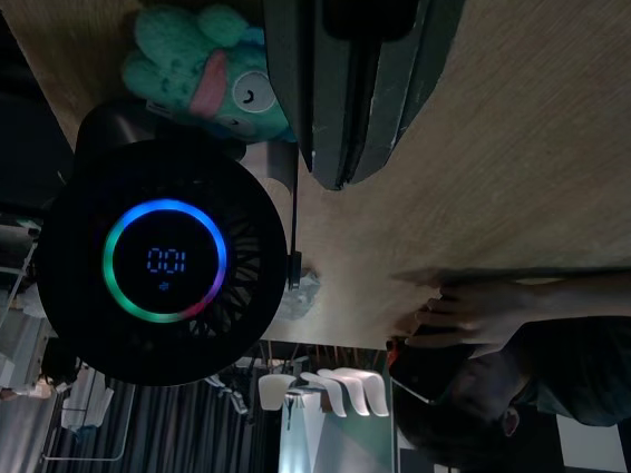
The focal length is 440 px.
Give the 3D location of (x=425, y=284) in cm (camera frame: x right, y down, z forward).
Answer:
(15.9, 7.0, 65.5)

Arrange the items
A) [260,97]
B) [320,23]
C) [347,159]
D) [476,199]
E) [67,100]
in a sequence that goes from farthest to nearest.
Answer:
1. [476,199]
2. [67,100]
3. [260,97]
4. [347,159]
5. [320,23]

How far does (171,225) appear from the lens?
0.263m

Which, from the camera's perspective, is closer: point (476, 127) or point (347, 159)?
point (347, 159)

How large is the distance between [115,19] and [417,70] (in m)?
0.227

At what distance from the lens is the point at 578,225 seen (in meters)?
0.454

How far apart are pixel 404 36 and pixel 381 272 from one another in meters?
0.561

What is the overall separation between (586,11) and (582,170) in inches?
6.57

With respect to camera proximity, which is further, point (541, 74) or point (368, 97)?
point (541, 74)

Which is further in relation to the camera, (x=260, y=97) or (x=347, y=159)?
(x=260, y=97)

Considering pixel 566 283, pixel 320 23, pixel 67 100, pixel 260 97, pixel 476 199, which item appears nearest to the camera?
pixel 320 23

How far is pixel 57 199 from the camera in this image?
25.3 centimetres

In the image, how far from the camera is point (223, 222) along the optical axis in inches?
10.39

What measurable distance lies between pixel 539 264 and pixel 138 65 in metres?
0.510

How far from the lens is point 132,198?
259 mm

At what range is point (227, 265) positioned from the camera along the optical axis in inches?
10.41

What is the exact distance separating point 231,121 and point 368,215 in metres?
0.227

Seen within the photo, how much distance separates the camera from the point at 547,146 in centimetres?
33.4

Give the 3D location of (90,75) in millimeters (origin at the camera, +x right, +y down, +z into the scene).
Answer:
(-143, -103, 280)

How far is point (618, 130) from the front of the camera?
1.029 ft

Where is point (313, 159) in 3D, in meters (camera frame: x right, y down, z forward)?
(0.000, -0.016, 0.093)

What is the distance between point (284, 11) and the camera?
0.212 feet

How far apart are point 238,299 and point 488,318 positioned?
0.418 meters
